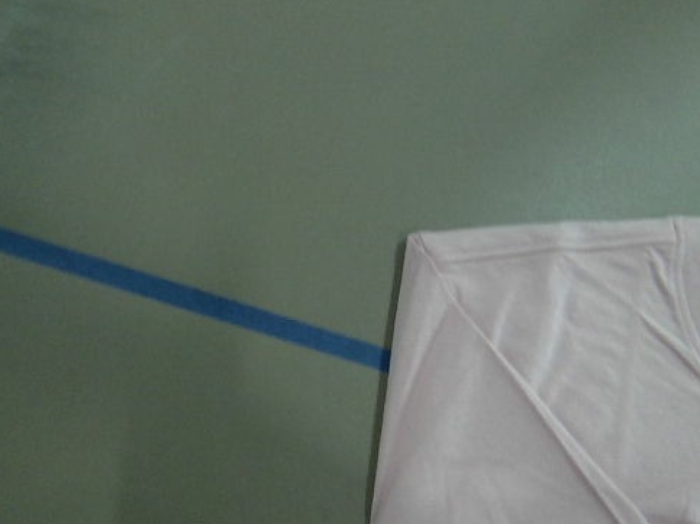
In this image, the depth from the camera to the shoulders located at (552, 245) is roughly 32.2 centimeters.
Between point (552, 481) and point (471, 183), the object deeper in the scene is point (471, 183).
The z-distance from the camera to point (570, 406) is 29.5 centimeters.
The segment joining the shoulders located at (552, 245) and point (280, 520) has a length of 17.5 centimeters.
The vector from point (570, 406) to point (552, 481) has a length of 3.4 centimeters.
